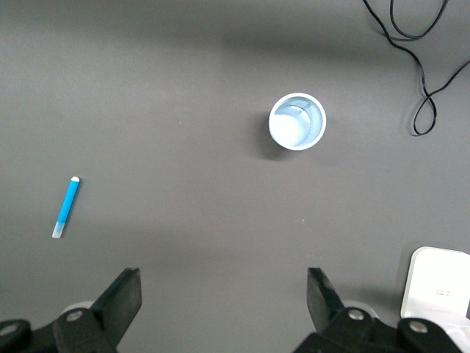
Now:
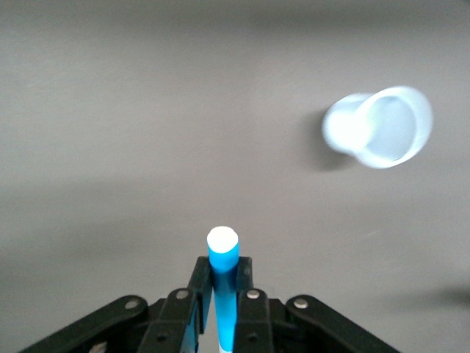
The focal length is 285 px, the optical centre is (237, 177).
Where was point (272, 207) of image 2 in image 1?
[221, 179]
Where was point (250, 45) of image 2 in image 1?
[219, 59]
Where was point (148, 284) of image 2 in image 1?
[121, 223]
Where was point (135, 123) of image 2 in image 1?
[133, 101]
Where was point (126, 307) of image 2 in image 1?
on the gripper
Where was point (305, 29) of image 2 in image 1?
[261, 52]
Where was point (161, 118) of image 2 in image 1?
[151, 101]
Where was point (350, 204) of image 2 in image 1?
[285, 189]
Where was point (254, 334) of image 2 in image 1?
on the gripper
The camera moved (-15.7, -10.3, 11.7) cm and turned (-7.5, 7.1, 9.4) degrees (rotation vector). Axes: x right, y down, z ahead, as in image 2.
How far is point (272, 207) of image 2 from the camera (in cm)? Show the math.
Match in image 1: (221, 179)
Lens distortion: small
Without the rotation = (221, 179) rotated by (7.5, -7.1, -9.4) degrees = (182, 147)
Shift in x = 182 - 272 = -90 px
Pixels from centre = 182 - 237 = -55 px
Depth = (focal length · move right - pixels from centre · move ahead) / shift = (285 · (-15.7) - (-55) · 11.7) / (-90) = (-4474.5 - (-643.5)) / (-90) = -3831 / (-90) = 42.6 cm
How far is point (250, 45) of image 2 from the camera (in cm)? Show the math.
Match in image 1: (219, 59)
Lens distortion: small
Without the rotation = (219, 59) rotated by (7.5, -7.1, -9.4) degrees = (157, 18)
Shift in x = 157 - 250 = -93 px
Pixels from centre = 157 - 237 = -80 px
Depth = (focal length · move right - pixels from centre · move ahead) / shift = (285 · (-15.7) - (-80) · 11.7) / (-93) = (-4474.5 - (-936)) / (-93) = -3538.5 / (-93) = 38.0 cm
